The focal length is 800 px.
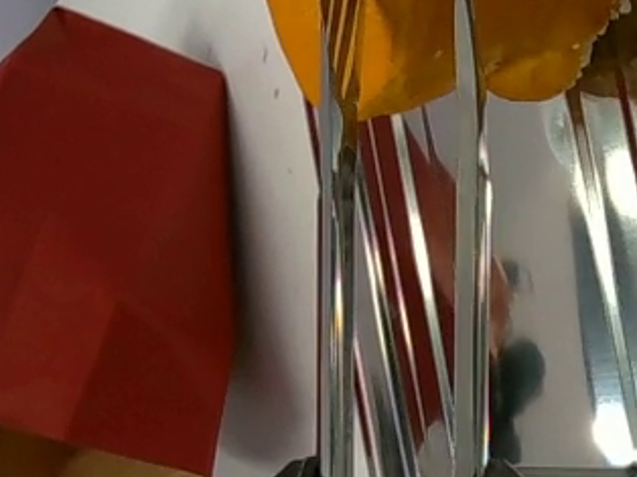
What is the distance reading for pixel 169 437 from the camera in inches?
16.95

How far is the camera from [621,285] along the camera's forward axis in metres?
0.256

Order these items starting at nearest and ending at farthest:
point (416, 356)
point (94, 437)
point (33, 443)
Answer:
point (416, 356)
point (94, 437)
point (33, 443)

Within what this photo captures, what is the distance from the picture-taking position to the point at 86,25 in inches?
20.98

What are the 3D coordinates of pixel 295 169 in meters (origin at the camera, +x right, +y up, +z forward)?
(-0.012, 0.038, 0.465)

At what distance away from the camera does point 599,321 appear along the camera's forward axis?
10.45 inches

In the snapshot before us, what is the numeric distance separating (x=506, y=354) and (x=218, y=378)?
210 mm

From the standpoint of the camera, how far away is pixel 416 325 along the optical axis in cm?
36.3

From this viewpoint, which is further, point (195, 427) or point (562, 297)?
point (195, 427)

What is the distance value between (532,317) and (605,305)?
38 mm

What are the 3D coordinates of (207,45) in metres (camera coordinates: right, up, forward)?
(-0.073, 0.128, 0.571)

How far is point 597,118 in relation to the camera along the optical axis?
0.858ft

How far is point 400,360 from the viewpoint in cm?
37.6

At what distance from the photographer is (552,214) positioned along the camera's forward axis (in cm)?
28.3

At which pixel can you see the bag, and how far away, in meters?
(27, 287), 0.451 meters

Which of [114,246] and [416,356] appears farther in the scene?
[114,246]

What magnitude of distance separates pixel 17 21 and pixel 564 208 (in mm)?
885

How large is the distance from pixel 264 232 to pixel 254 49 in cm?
10.9
